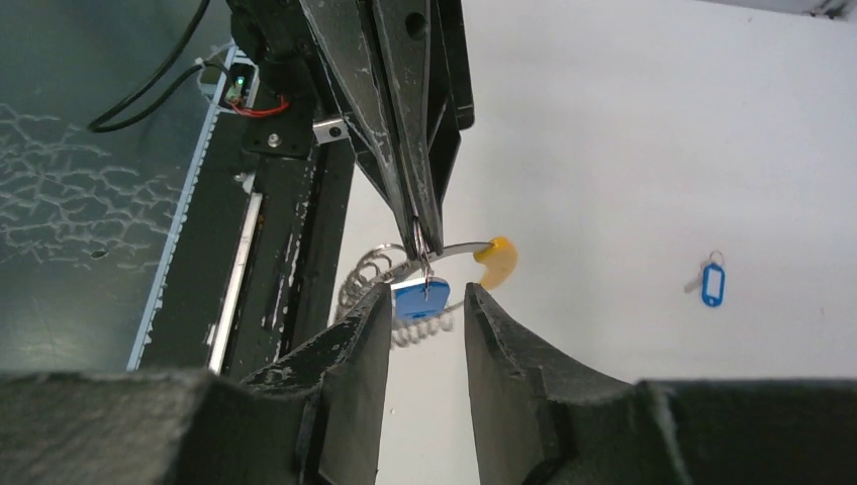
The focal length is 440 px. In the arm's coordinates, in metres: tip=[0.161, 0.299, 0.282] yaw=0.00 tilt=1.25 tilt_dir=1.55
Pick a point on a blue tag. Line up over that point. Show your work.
Blue tag: pixel (712, 273)
Where the gripper would land: (423, 307)
Gap right in the image ≈ 0.327 m
Gap up in the image ≈ 0.095 m
Image right, in the arm's axes = (cos(yaw), sin(yaw)) = (cos(0.00), sin(0.00)) = (1.000, 0.000)
Image up, in the arm's axes = (-sin(yaw), cos(yaw)) = (0.000, 1.000)
Move = gap right × image right + gap up × image up = 0.327 × (1.000, 0.000) + 0.095 × (0.000, 1.000) = (0.327, 0.095) m
Target = tip + move = (0.161, 0.299) + (0.327, 0.095) = (0.488, 0.394) m
Length of the move = √(0.327² + 0.095²) = 0.341 m
Lined up before moving (within 0.02 m)? 0.341 ≥ 0.02, so no
